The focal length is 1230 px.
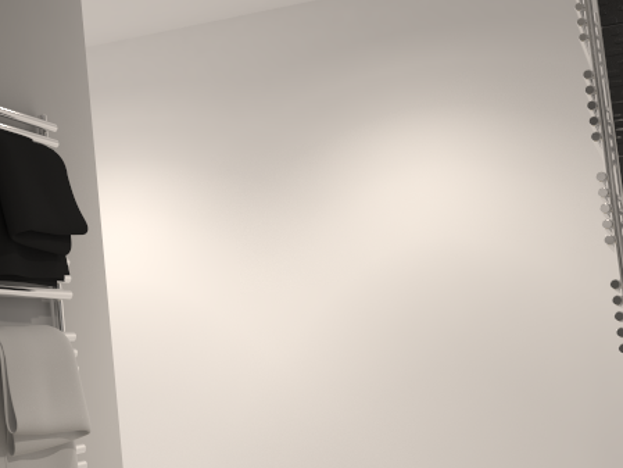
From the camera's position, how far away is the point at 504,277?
3.88 m

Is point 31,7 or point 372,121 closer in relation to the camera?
point 31,7

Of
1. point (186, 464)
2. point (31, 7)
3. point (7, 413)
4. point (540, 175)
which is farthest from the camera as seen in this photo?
point (186, 464)

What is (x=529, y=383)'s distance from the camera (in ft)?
12.6

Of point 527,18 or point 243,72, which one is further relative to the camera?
point 243,72

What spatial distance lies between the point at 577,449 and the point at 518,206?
77 centimetres

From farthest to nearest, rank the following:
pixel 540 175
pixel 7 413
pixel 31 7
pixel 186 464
pixel 186 464 > pixel 540 175 > pixel 31 7 > pixel 7 413

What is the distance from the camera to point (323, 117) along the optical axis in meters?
4.09

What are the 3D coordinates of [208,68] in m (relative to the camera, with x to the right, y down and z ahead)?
(-0.35, -0.57, 4.23)

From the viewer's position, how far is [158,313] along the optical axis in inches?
166

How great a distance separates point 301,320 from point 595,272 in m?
0.95

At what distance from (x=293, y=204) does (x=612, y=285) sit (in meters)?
1.61

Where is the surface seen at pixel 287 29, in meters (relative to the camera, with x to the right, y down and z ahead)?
(-0.08, -0.69, 4.16)

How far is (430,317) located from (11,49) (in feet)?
5.98

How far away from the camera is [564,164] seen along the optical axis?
3.85 m

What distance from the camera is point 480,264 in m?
3.91

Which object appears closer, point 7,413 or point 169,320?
point 7,413

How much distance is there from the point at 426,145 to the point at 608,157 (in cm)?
132

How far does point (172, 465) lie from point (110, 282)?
2.20 ft

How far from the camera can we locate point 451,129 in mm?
3965

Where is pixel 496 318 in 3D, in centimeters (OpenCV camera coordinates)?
(58, 27, 388)

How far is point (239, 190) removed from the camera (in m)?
4.17

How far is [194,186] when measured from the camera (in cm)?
421
